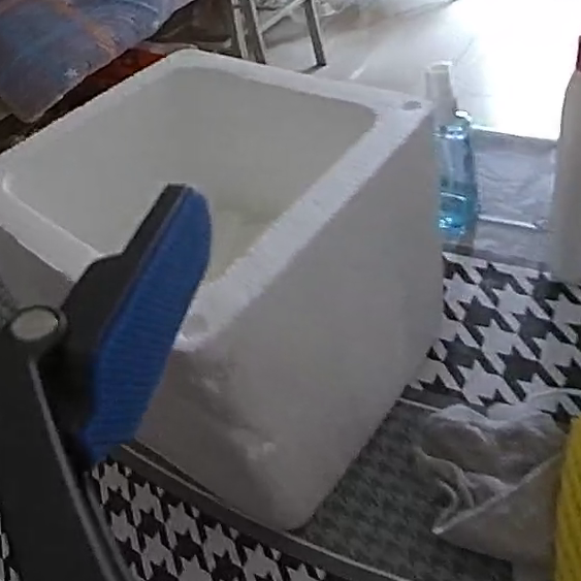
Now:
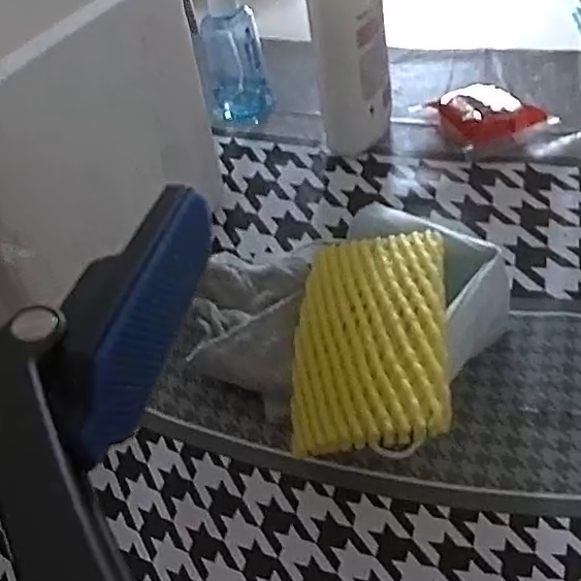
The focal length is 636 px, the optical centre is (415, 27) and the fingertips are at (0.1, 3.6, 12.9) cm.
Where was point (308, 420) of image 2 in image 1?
out of view
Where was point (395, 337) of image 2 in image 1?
out of view
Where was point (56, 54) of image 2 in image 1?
[322, 236]
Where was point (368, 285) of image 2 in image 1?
out of view
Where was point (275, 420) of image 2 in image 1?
out of view
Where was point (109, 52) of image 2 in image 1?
[366, 215]
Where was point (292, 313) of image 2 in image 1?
[550, 482]
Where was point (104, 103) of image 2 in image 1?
[358, 272]
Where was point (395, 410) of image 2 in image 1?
out of view
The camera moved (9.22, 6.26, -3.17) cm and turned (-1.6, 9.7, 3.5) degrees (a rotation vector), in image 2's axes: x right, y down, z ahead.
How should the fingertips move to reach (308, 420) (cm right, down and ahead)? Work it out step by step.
Same point in image 1: out of view, so can't triangulate
Depth by eye ≈ 21.7 cm
Right of the camera ≈ -4.3 cm
Down from the camera ≈ 15.8 cm
Offset = (right, down, depth) - fingertips = (-4.3, 15.8, 21.7) - (0.1, 3.6, 12.9) = (-4.4, 12.2, 8.8) cm
Would closing now pinch that exact spot? no
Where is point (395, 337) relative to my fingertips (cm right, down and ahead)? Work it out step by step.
Same point in image 1: out of view, so can't triangulate
Depth by eye ≈ 23.5 cm
Right of the camera ≈ -0.8 cm
Down from the camera ≈ 12.6 cm
Offset = (right, down, depth) - fingertips = (-0.8, 12.6, 23.5) - (0.1, 3.6, 12.9) = (-0.9, 9.0, 10.6) cm
Would closing now pinch that exact spot? no
